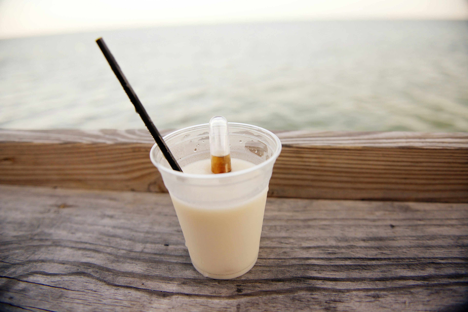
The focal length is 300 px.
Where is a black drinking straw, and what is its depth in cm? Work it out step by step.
Location: (138, 105)
Edge pixels: (98, 39), (181, 171)
Size in the image = sqrt((181 - 98)^2 + (171 - 39)^2) = 156 px
Physical size: about 10.9 cm
Depth = focal length * physical size / size in the image = 300 * 10.9 / 156 = 21.0 cm
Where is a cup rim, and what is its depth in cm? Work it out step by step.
Location: (217, 174)
Edge pixels: (151, 161), (280, 150)
Size in the image = sqrt((280 - 151)^2 + (161 - 150)^2) = 129 px
Physical size: about 8.9 cm
Depth = focal length * physical size / size in the image = 300 * 8.9 / 129 = 20.7 cm
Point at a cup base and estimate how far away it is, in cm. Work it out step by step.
Location: (226, 275)
Edge pixels: (200, 273), (253, 266)
Size in the image = sqrt((253 - 200)^2 + (273 - 266)^2) = 53 px
Physical size: about 4.5 cm
Depth = focal length * physical size / size in the image = 300 * 4.5 / 53 = 25.5 cm
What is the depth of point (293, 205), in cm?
33.5
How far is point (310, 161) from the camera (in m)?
0.325
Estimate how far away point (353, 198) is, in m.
0.343
